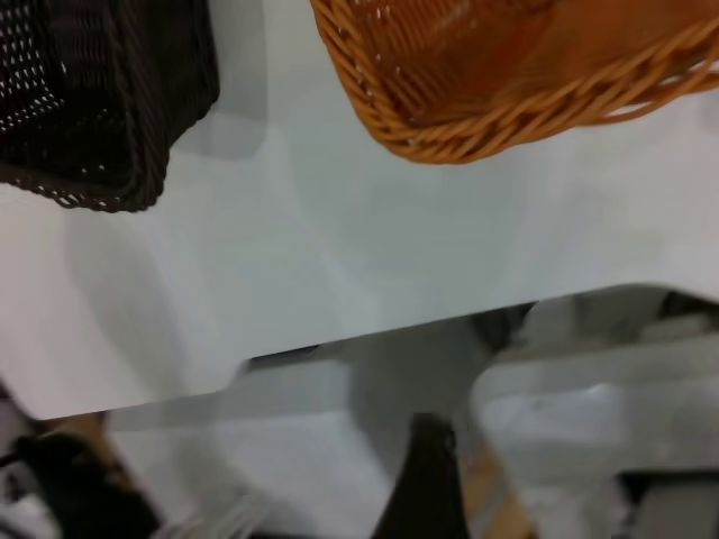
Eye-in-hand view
the surface at <266, 228> depth value (millimetres): 429
the surface at <221, 111> depth value (millimetres): 402
the surface at <434, 190> depth value (millimetres): 345
the surface at <612, 206> depth value (millimetres): 291
the surface at <383, 285> depth value (millimetres): 390
the surface at <389, 218> depth value (millimetres): 369
the surface at <619, 254> distance from viewpoint (millimetres): 299
